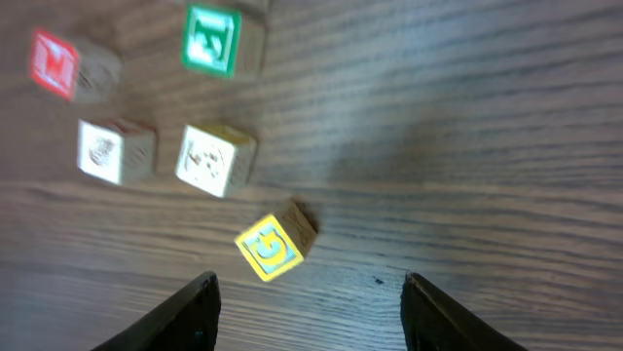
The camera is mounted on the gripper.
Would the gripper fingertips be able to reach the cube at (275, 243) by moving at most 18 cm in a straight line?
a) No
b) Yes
b)
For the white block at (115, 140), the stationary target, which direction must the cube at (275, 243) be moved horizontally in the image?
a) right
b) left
b)
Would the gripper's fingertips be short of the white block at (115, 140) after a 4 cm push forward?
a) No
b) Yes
b)
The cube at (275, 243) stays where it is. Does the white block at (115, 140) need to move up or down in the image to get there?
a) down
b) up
a)
